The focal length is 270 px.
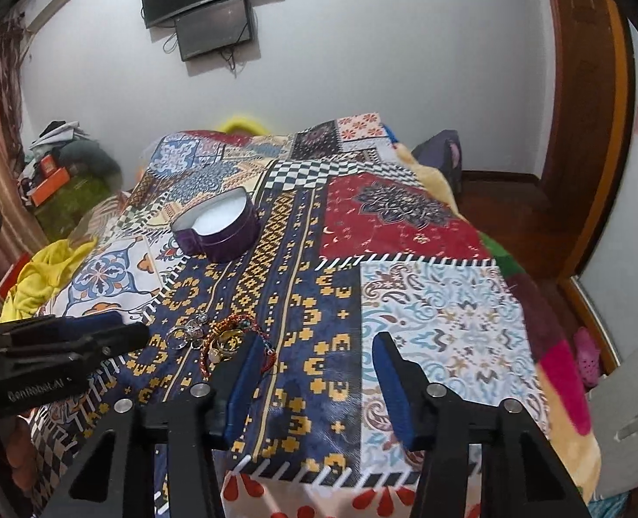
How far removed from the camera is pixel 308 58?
110.1 cm

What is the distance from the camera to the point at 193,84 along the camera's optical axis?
44.58 inches

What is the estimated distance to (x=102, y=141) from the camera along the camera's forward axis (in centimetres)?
121.6

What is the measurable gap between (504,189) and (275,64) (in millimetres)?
1634

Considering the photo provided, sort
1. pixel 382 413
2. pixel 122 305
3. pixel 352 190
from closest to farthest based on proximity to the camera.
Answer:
pixel 382 413 < pixel 122 305 < pixel 352 190

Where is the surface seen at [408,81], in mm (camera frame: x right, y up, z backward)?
(488, 974, -1175)

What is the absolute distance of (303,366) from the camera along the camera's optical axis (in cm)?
14.8

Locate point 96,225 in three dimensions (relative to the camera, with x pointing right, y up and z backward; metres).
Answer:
(-0.953, 0.161, -0.859)

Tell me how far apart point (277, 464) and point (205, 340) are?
4.16 inches

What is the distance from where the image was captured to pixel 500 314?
153mm

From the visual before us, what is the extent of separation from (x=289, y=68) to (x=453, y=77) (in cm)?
90.8

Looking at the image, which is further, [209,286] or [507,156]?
[507,156]

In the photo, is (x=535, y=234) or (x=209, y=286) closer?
(x=209, y=286)

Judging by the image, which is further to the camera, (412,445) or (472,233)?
(472,233)

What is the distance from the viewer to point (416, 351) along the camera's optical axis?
0.463ft

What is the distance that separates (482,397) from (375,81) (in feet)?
4.92

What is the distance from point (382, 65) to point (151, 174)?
1237 millimetres

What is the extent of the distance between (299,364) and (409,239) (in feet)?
0.47

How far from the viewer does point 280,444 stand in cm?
11.2

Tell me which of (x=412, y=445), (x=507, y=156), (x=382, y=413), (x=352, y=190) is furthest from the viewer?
(x=507, y=156)

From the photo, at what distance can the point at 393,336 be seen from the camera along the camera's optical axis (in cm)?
15.1

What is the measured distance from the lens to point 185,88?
3.730 feet

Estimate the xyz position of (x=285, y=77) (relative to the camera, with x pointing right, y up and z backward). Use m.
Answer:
(-0.169, 0.954, -1.165)
